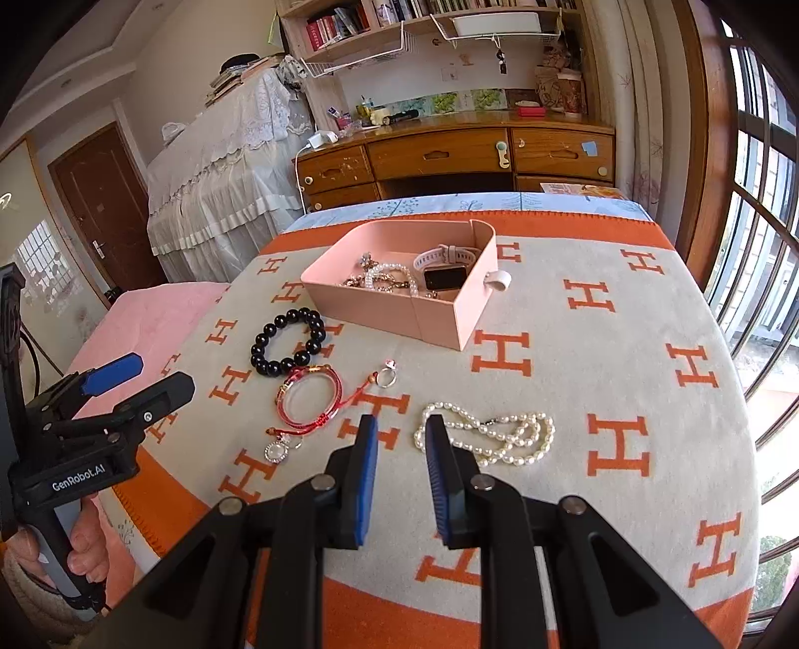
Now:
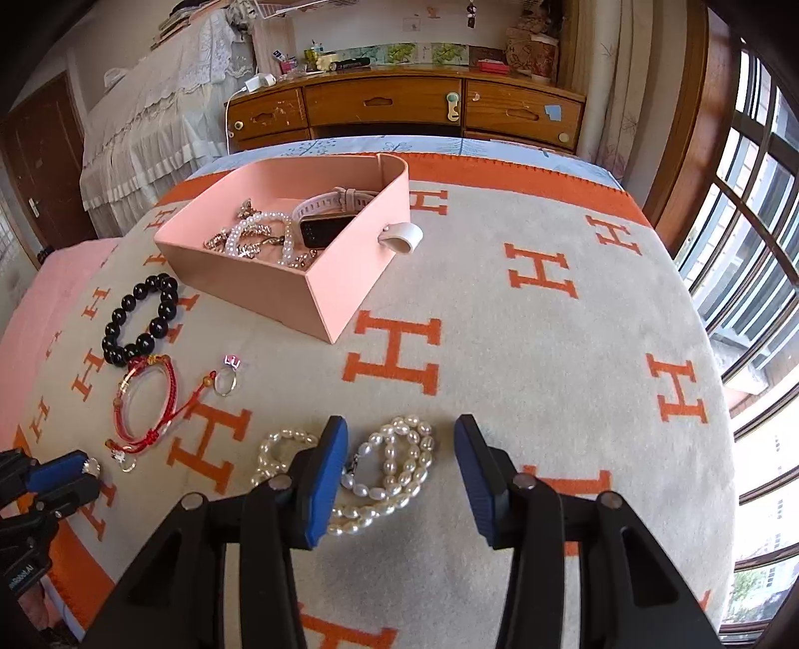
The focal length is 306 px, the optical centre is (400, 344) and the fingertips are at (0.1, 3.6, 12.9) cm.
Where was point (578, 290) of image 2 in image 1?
[615, 306]
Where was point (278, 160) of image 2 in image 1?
[385, 221]
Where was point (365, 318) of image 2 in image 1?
[480, 334]
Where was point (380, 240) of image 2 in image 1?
[485, 283]
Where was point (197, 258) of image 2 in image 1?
[346, 294]
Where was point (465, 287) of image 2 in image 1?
[540, 311]
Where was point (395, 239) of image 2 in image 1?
[495, 282]
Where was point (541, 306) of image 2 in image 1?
[590, 319]
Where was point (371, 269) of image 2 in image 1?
[480, 302]
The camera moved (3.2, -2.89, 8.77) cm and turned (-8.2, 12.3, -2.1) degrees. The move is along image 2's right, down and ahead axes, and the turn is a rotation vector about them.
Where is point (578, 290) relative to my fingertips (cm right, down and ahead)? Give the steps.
In image 1: (615, 306)
Lens distortion: too large to triangulate
Depth by eye ≈ 17.2 cm
Right of the camera ≈ 11.5 cm
Down from the camera ≈ -3.5 cm
Offset = (right, down, depth) - fingertips = (11.5, -3.5, 17.2) - (0.1, 3.6, 12.9) = (11.4, -7.1, 4.3) cm
Would the fingertips close on that exact spot? no
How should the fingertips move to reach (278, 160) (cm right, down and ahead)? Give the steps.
In image 1: (385, 221)
Lens distortion: too large to triangulate
Depth by eye ≈ 22.2 cm
Right of the camera ≈ -11.0 cm
Down from the camera ≈ -16.5 cm
Offset = (right, down, depth) - fingertips = (-11.0, -16.5, 22.2) - (0.1, 3.6, 12.9) = (-11.1, -20.1, 9.3) cm
Would the fingertips close on that exact spot? no
